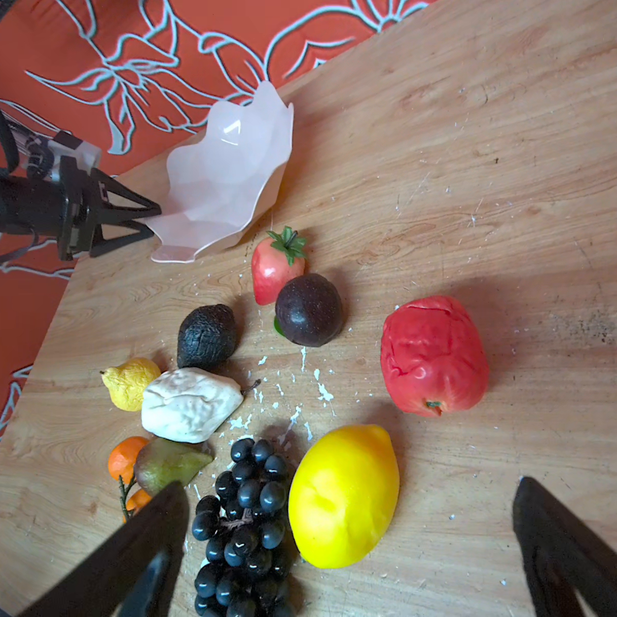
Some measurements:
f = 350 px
**Question:** To approach the red wrinkled fruit at (433,358), should a gripper at the image's centre head right or left in the picture?
[1] right [2] left
**Answer:** [1]

**Question:** If the smooth yellow lemon at (128,378) were pushed directly away from the centre of the photo, which way would it move in the image, left or right?
[1] left [2] right
**Answer:** [1]

**Question:** Sorting by position in the frame with the highest in the image listed first, which of the red wrinkled fruit at (433,358) or the large lemon at (344,485) comes first?
[1] the red wrinkled fruit [2] the large lemon
**Answer:** [1]

**Question:** If a cursor that belongs on the large lemon at (344,485) sat on the smooth yellow lemon at (128,378) instead, which way would it be off, left or right?
[1] right [2] left
**Answer:** [2]

**Question:** Considering only the large lemon at (344,485) and the smooth yellow lemon at (128,378), is the smooth yellow lemon at (128,378) in the foreground or the background?
[1] the foreground [2] the background
**Answer:** [2]

**Question:** Suppose a leash fixed at the camera lets a toy go as far as the smooth yellow lemon at (128,378) at most. Could the toy get to the red wrinkled fruit at (433,358)?
[1] no [2] yes
**Answer:** [2]

